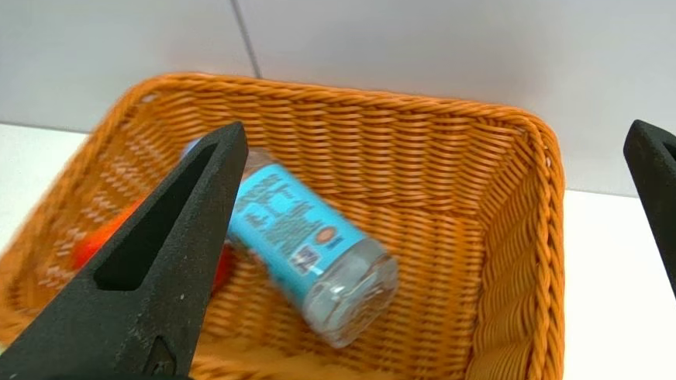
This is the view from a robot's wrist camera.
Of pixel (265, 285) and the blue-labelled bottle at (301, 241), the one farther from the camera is pixel (265, 285).
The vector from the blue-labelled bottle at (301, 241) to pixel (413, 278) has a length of 8.8 cm.
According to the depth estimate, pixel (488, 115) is 31.1 cm from the camera.
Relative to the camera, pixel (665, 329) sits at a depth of 30.4 cm.
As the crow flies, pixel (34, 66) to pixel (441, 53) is 31.9 cm.
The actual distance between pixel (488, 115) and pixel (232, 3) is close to 17.3 cm.
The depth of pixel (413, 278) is 33.8 cm.
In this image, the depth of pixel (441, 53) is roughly 30.0 cm.
